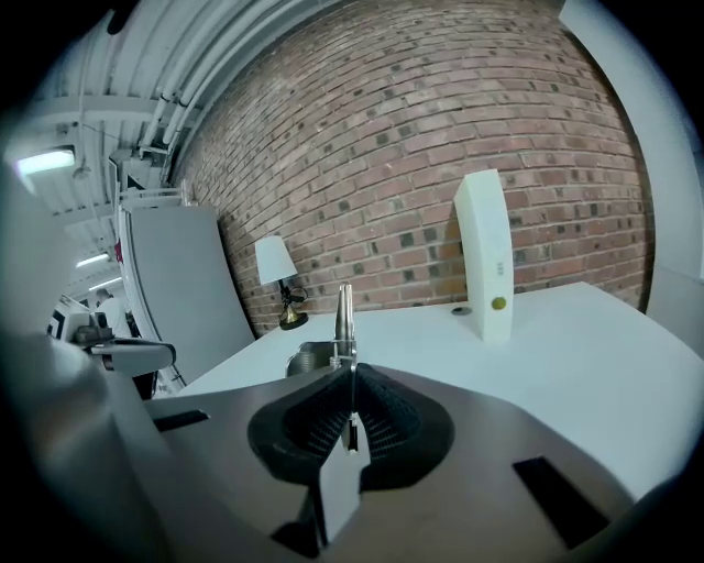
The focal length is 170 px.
- How far from the camera would you say the spot at pixel column 406, row 174 is, in cm? Round it.
- 46 centimetres
- How far from the camera would you say the spot at pixel column 480, row 344 is, in cm? Round it.
- 29 centimetres
- How far from the camera would you say the spot at pixel column 442, row 274 is, in cm? Round it.
- 50 centimetres
- How far from the camera would you say the spot at pixel column 422, row 307 is, in cm? Round it.
- 54 centimetres
- How far from the camera would you say the spot at pixel column 288, row 234 is, in cm? Round it.
- 70 centimetres
- How far from the camera would you say the spot at pixel column 261, row 209 is, in cm? Round it.
- 73 centimetres
- Where along the depth axis is the spot at pixel column 221, row 219, counting from the camera, in cm? Round it.
- 90 centimetres
